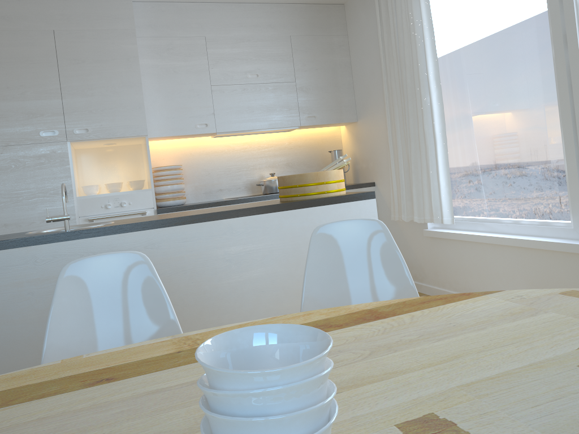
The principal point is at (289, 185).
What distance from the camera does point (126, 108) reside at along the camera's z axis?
3966 millimetres

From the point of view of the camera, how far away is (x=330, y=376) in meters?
0.84

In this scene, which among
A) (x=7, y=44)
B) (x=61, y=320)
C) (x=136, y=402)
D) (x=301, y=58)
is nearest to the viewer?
(x=136, y=402)

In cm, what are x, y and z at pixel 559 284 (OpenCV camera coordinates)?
(155, 57, 286)

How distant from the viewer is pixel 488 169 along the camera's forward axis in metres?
3.42

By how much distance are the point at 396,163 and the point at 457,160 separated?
23.4 inches

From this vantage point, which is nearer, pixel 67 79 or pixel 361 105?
pixel 67 79

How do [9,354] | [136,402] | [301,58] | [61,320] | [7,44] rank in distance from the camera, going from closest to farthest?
1. [136,402]
2. [61,320]
3. [9,354]
4. [7,44]
5. [301,58]

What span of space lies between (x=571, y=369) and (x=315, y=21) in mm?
4412

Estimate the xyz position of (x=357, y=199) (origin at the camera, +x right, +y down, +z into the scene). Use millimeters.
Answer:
(354, 72, 2623)

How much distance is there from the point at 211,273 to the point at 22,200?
211cm

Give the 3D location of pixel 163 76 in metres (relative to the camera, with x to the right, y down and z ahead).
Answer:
(-1.08, -0.93, 4.27)

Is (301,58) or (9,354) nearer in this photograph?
(9,354)

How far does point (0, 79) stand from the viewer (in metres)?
3.67

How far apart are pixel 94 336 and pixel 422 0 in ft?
10.5

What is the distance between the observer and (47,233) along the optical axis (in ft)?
7.18

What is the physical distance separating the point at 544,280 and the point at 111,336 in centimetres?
251

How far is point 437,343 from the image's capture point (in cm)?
93

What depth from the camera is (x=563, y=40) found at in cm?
273

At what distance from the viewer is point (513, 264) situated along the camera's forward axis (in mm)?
3181

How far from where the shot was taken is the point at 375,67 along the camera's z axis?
4.46 m

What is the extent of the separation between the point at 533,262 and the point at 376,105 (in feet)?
6.64

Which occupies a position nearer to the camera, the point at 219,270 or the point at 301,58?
the point at 219,270
